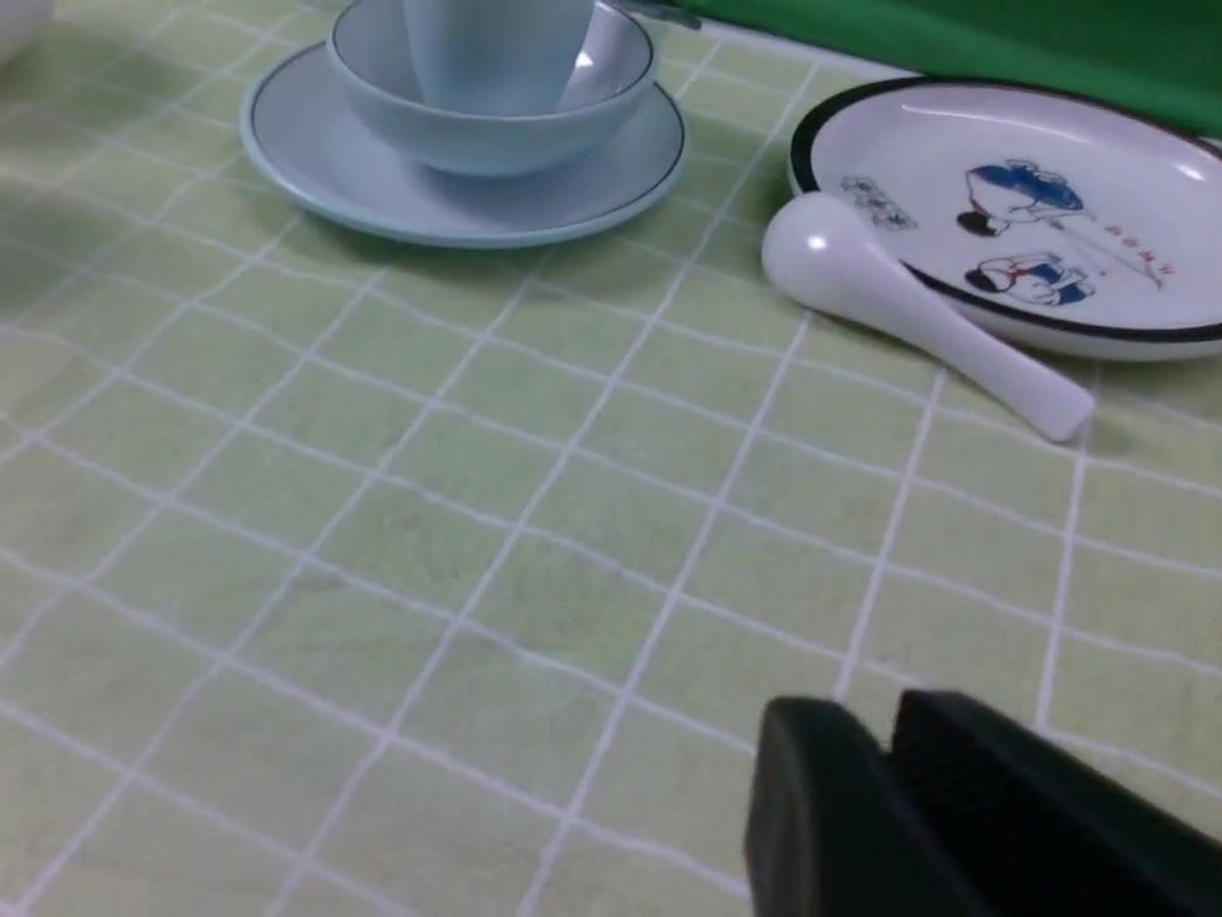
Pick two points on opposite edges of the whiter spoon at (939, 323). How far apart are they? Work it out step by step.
Physical size ≈ 12.7 cm
Edges: (770, 222), (1091, 414)
Apparent size = √((1091 − 770)² + (414 − 222)²) = 374 px
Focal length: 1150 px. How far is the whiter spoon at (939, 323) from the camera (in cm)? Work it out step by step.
Distance from the camera = focal length × physical size ÷ apparent size = 1150 × 12.7 ÷ 374 = 39.1 cm
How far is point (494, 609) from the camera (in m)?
0.317
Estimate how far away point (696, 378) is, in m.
0.393
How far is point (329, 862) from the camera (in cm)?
26.1
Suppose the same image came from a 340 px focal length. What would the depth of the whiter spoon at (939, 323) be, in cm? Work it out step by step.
Distance from the camera = focal length × physical size ÷ apparent size = 340 × 12.7 ÷ 374 = 11.5 cm
